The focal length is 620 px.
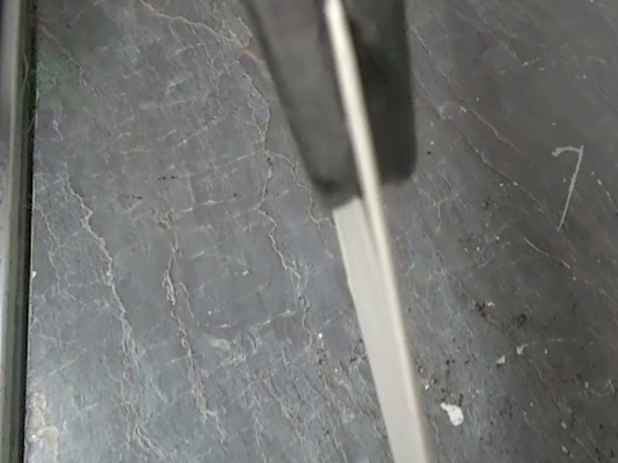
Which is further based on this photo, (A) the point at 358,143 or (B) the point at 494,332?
(B) the point at 494,332

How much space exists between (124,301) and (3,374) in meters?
0.056

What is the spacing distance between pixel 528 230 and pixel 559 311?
5.1 centimetres

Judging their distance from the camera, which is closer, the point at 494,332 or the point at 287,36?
the point at 287,36

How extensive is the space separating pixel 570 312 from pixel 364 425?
13.1 centimetres

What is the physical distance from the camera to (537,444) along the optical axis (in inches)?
12.30

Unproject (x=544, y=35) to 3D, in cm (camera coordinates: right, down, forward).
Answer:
(18.1, -14.2, 44.5)

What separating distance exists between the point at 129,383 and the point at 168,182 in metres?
0.106

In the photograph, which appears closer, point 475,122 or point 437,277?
point 437,277

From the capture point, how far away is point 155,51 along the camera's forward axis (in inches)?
16.78

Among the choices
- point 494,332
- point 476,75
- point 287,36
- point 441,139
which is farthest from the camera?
point 476,75

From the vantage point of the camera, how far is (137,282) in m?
0.354

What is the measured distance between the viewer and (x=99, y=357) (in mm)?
337

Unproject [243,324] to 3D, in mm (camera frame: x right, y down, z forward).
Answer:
(-29, 43, 343)

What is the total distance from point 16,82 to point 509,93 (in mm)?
308

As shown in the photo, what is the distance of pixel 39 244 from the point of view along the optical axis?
14.34 inches

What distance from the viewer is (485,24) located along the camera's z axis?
447 mm

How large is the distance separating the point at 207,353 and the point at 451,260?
0.452ft

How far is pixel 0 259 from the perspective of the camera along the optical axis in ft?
1.178

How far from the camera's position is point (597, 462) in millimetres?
307

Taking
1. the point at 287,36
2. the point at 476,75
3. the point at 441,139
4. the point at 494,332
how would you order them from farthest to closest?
the point at 476,75, the point at 441,139, the point at 494,332, the point at 287,36

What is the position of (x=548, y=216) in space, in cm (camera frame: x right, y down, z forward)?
(15.1, -0.8, 37.2)

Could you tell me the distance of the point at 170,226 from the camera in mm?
369
